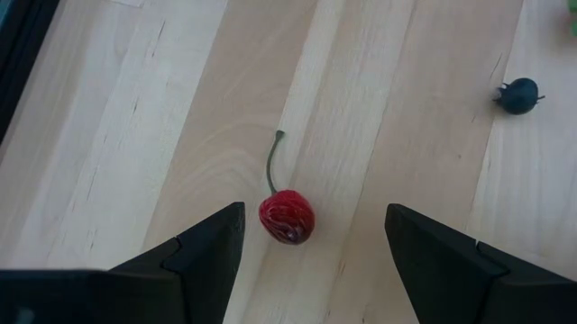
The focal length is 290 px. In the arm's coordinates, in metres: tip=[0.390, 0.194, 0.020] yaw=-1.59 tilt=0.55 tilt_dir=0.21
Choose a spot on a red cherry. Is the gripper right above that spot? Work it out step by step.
Red cherry: at (288, 217)
Where the gripper would land: (320, 216)
Gap right in the image ≈ -0.012 m
Gap up in the image ≈ 0.000 m
Image right, in the arm's axes = (cos(yaw), sin(yaw)) = (cos(-1.59), sin(-1.59)) = (-0.019, -1.000)
Image up, in the arm's axes = (-sin(yaw), cos(yaw)) = (1.000, -0.019)
Move = gap right * image right + gap up * image up = -0.012 * (-0.019, -1.000) + 0.000 * (1.000, -0.019) = (0.000, 0.012) m
Goal = tip + move = (0.390, 0.194) + (0.000, 0.012) = (0.390, 0.206) m
Length of the move = sqrt(0.000^2 + 0.012^2) = 0.012 m
Lined up (within 0.02 m)? 0.012 < 0.02, so yes
